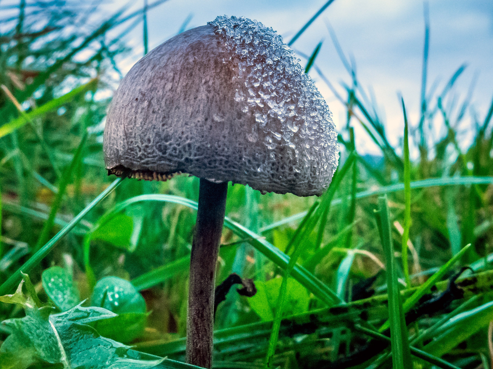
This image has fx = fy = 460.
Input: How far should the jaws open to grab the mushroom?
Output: About 1.2 inches
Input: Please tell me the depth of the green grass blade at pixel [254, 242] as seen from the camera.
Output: About 2.9 inches
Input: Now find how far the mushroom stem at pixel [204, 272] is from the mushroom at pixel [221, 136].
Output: About 0.8 inches
